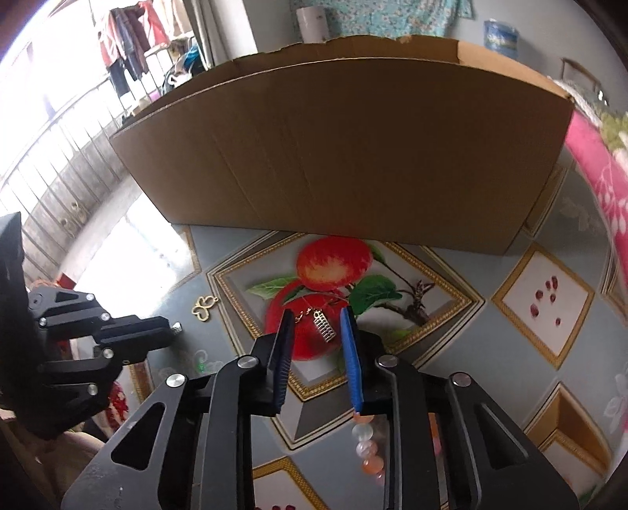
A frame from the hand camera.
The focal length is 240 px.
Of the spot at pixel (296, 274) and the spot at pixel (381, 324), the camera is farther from the spot at pixel (296, 274).
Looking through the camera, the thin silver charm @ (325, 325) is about 4.9 inches away.
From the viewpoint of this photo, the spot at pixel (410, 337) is 4.4 inches away.
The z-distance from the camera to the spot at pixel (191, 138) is 4.2 inches.
